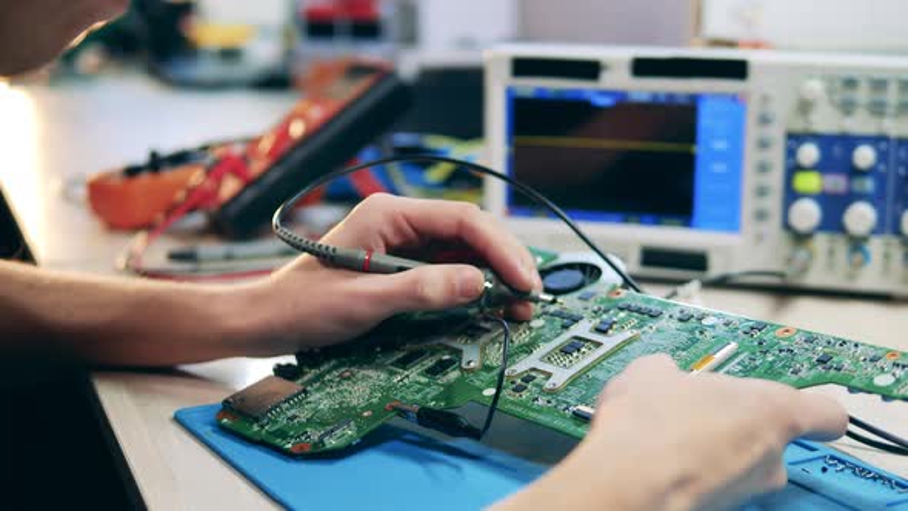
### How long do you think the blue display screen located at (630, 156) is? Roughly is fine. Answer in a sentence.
It comes to about 15 cm.

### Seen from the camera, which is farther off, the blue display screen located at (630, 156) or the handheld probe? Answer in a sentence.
That would be the blue display screen.

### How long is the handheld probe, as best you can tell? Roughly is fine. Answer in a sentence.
I'd put the handheld probe at 15 cm.

